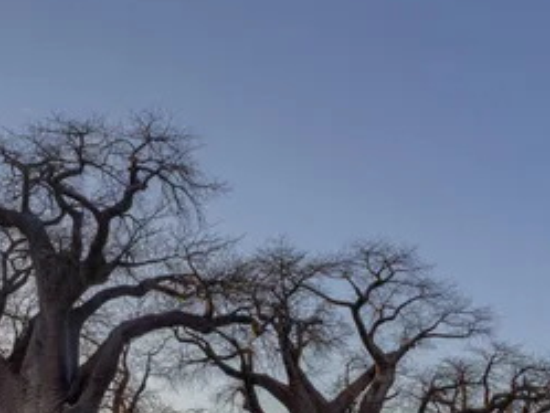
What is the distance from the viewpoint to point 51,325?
15.9 metres

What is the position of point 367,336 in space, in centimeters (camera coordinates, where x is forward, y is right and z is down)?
(2375, 271, 412)

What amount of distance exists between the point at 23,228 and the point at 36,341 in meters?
2.61

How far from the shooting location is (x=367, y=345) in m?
23.6

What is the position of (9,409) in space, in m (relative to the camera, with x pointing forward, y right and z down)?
(15.83, -6.04, 4.71)

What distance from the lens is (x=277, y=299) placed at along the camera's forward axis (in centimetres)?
2040

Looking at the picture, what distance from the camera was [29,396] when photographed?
1539cm

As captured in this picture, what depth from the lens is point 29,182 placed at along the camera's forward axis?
16.4 m

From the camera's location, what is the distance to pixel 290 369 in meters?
23.2

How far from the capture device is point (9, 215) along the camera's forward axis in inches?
631

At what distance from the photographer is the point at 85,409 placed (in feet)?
50.6

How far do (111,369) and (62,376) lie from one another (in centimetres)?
112

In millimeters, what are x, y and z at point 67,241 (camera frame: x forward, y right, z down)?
(17226, -5095, 922)

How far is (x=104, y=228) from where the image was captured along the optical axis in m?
16.5
